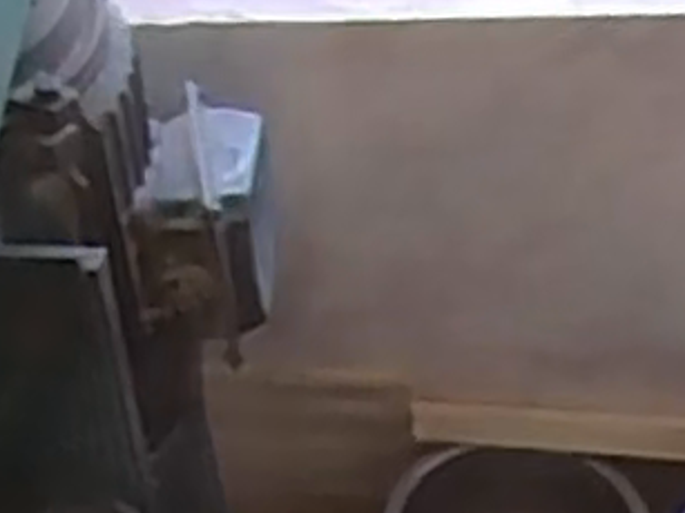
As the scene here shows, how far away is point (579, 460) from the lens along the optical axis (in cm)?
109.3

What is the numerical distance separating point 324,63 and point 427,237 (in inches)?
6.04

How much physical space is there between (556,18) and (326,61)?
0.144m

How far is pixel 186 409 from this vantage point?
826 millimetres

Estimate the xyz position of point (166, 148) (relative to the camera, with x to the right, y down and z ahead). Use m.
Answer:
(-0.093, -0.057, 0.791)

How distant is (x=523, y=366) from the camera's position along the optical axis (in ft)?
3.528

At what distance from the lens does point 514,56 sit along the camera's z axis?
0.923 meters

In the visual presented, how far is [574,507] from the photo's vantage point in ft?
3.556

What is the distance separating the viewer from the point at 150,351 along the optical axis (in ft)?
2.572

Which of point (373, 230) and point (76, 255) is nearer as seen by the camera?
point (76, 255)

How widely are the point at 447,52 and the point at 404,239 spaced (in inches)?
6.10

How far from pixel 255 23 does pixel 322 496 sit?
379 mm

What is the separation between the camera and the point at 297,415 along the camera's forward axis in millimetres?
1090

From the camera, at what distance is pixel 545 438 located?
1.096 m

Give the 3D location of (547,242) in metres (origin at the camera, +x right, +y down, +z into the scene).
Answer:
(0.137, -0.010, 1.016)

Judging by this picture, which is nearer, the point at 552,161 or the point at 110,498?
the point at 110,498

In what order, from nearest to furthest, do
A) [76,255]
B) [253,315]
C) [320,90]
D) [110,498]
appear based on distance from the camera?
[76,255], [110,498], [253,315], [320,90]

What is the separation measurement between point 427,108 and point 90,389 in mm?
344

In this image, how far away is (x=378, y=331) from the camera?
1074mm

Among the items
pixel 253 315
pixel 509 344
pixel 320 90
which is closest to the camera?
pixel 253 315

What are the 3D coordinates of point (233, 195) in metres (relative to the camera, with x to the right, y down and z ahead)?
(-0.056, -0.031, 0.769)

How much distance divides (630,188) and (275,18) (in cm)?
25.4

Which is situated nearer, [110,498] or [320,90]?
[110,498]
